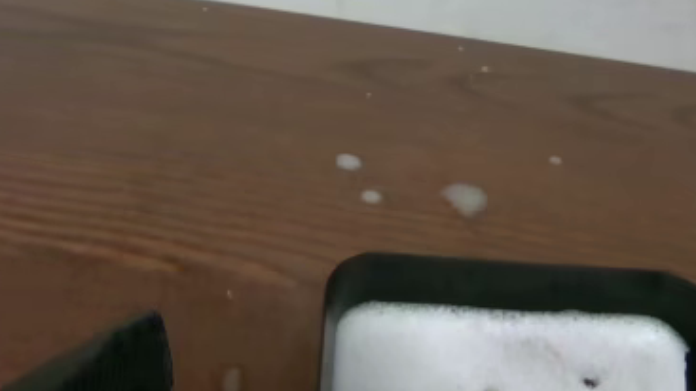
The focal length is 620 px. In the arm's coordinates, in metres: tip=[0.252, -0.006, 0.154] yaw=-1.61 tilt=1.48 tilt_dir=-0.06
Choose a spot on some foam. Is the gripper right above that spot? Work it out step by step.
Foam: at (475, 390)
Where the gripper would land: below the picture
Error right in the picture ~ 0.044 m
Error up in the picture ~ 0.103 m
Picture right, in the arm's axes = (cos(yaw), sin(yaw)) = (cos(-1.61), sin(-1.61)) = (-0.039, -0.999)
Picture up, in the arm's axes = (-sin(yaw), cos(yaw)) = (0.999, -0.039)
Move = error right * picture right + error up * picture up = 0.044 * (-0.039, -0.999) + 0.103 * (0.999, -0.039) = (0.101, -0.048) m
New position = tip + move = (0.252, -0.006) + (0.101, -0.048) = (0.353, -0.054) m
Length of the move = sqrt(0.101**2 + (-0.048)**2) = 0.112 m
Lined up (within 0.02 m)? 0.112 >= 0.02, so no
